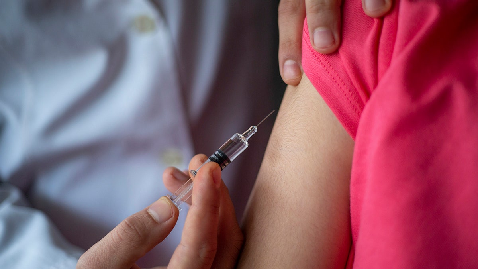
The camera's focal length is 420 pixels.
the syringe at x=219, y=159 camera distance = 9 inches
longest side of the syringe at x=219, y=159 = 3 inches
